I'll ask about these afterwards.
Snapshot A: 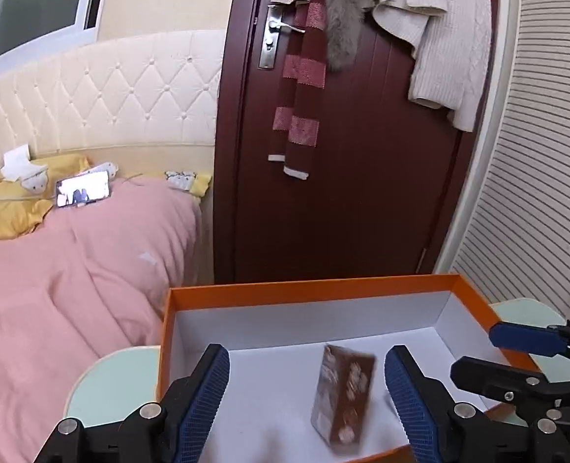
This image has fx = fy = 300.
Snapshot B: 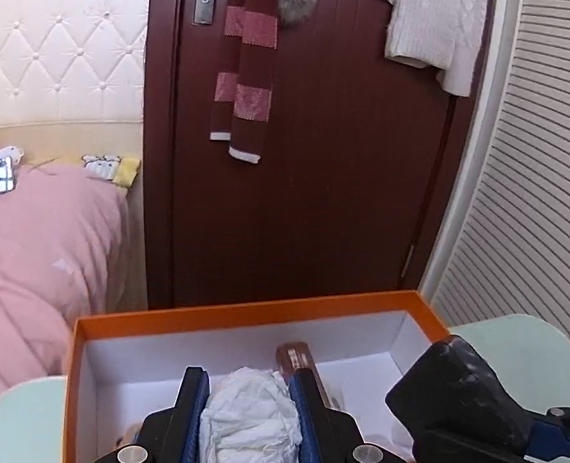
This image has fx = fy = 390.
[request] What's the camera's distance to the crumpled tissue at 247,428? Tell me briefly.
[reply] Relative to the camera, the crumpled tissue at 247,428 sits at a depth of 88mm.
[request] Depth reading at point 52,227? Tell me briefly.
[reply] Seen from the camera, point 52,227 lies at a depth of 552mm.
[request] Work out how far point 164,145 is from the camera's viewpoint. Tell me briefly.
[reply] Looking through the camera, point 164,145 is about 849mm away.
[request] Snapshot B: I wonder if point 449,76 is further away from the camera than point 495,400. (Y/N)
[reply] Y
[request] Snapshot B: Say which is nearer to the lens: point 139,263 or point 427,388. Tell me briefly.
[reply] Checking point 139,263 against point 427,388, the one with less depth is point 427,388.
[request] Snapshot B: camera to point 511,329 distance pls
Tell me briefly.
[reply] The distance between the lens and point 511,329 is 374mm.
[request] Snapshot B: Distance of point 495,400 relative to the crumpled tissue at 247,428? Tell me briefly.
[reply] The segment joining the crumpled tissue at 247,428 and point 495,400 has a length of 90mm.
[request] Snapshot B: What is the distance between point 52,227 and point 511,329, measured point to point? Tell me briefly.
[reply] Straight-line distance, point 52,227 to point 511,329: 654mm.
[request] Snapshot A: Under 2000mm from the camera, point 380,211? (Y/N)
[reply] Y
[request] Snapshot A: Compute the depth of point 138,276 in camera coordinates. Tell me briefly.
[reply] From where the picture was taken, point 138,276 is about 429mm away.
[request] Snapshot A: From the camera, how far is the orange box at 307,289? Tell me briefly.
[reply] Measured from the camera, the orange box at 307,289 is 207mm away.
